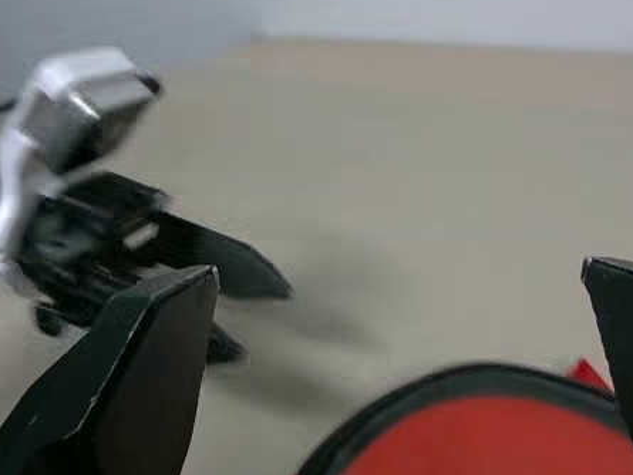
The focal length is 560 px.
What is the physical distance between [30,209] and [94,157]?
1.81 inches

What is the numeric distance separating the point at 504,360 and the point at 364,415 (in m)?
0.08

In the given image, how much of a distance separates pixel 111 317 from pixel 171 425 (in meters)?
0.02

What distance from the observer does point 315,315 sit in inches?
13.09

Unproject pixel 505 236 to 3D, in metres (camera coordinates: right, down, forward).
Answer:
(0.126, -0.001, 0.370)

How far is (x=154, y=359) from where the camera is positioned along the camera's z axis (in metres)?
0.07

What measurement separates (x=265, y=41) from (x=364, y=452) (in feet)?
2.46

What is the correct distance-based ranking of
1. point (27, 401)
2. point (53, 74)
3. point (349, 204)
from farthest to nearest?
point (349, 204), point (53, 74), point (27, 401)

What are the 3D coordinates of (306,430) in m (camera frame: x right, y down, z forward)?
(-0.004, 0.090, 0.265)

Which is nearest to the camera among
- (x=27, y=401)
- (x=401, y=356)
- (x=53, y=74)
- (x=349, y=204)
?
(x=27, y=401)

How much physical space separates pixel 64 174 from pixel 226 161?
28.2cm

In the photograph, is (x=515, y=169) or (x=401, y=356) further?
(x=515, y=169)

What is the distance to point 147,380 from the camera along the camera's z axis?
0.238ft

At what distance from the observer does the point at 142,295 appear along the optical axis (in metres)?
0.08

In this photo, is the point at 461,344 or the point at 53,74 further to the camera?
the point at 461,344

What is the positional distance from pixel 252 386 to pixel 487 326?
0.13 meters

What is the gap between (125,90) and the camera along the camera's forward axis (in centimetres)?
21.6

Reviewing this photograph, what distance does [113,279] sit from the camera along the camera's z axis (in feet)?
0.80

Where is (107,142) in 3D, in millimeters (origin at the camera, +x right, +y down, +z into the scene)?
(-83, -38, 223)

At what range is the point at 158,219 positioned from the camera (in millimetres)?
252

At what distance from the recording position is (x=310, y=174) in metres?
0.48

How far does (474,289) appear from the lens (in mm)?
332
